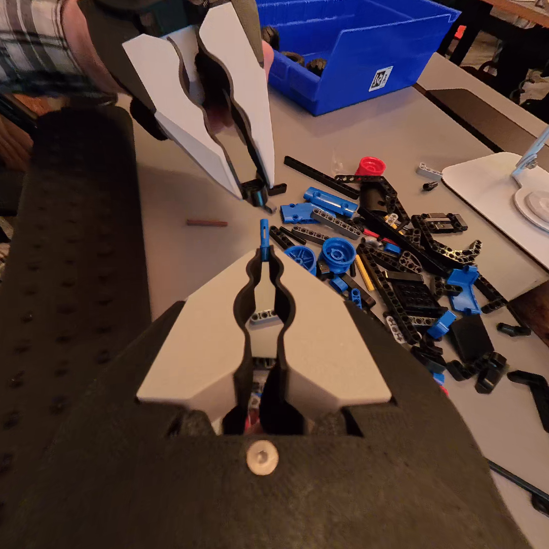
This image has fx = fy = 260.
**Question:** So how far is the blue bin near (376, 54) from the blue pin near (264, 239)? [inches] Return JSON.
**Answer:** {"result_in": 16.0}

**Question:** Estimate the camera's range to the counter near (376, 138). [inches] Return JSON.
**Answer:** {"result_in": 15.4}

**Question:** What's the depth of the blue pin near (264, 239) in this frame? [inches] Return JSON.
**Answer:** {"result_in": 5.7}

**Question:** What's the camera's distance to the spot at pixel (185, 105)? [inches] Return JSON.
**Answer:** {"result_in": 5.7}

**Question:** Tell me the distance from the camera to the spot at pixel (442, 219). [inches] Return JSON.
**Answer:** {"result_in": 11.7}

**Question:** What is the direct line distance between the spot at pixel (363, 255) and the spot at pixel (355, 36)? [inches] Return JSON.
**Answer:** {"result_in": 11.3}

